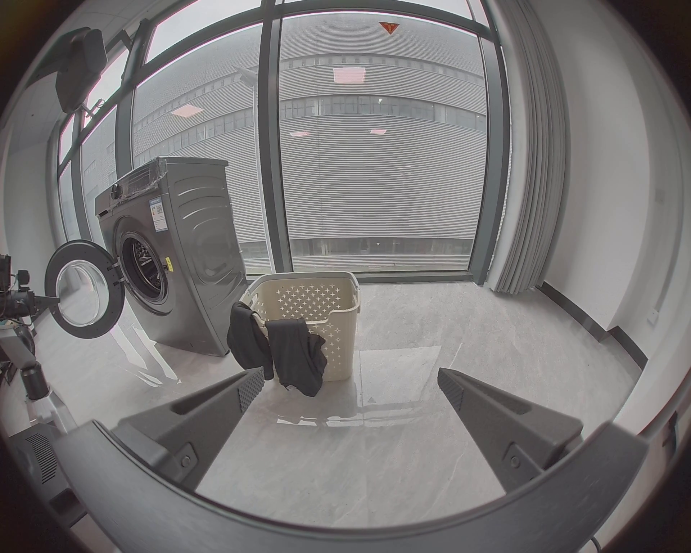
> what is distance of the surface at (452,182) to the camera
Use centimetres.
109.3
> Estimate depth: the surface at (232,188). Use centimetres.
107.3
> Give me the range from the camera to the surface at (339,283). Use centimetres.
72.3
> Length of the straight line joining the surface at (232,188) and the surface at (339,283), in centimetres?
102.5
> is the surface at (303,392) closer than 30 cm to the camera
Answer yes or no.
no
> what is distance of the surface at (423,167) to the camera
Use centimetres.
105.4
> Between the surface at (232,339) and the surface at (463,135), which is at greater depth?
surface at (463,135)
